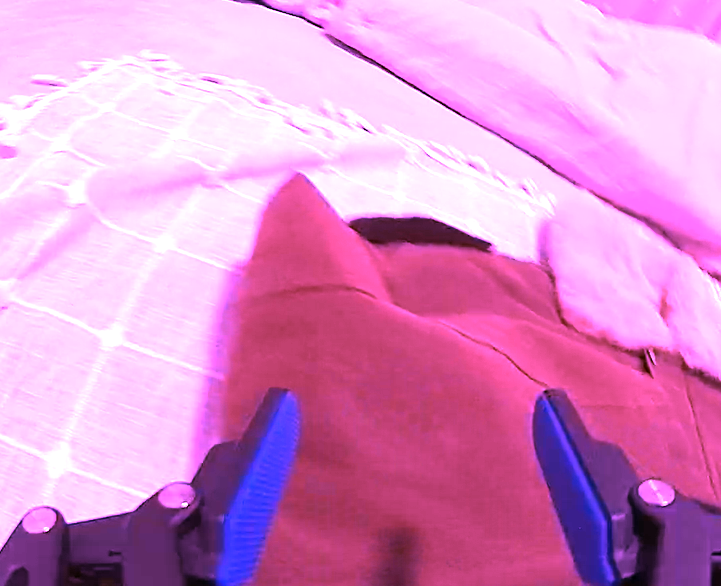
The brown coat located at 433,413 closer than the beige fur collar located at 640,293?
Yes.
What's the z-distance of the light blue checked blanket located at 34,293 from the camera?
8.5 in.
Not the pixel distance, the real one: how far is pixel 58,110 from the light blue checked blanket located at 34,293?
6.9 in.
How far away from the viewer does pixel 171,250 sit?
10.8 in.
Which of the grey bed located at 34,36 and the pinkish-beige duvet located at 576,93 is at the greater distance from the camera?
The pinkish-beige duvet.
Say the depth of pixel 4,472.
6.1 in.
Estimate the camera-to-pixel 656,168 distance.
22.4 in.
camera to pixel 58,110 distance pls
12.1 in.
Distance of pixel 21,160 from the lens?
10.3 in.
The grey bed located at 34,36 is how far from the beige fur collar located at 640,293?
24.9 in.
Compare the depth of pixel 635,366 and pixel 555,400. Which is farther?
Pixel 635,366.
